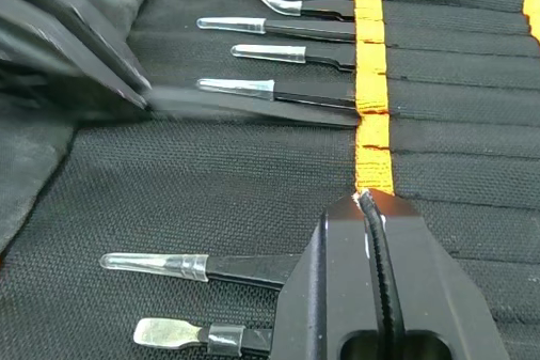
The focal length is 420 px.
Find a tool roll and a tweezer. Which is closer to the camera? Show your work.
Tool roll: pixel (464, 135), depth ≈ 12.9 cm
Tweezer: pixel (338, 56), depth ≈ 15.0 cm
Comparison: 12.9 < 15.0
Closer to the camera: tool roll
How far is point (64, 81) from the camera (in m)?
0.120
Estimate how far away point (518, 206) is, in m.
0.116
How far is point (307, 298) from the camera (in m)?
0.064
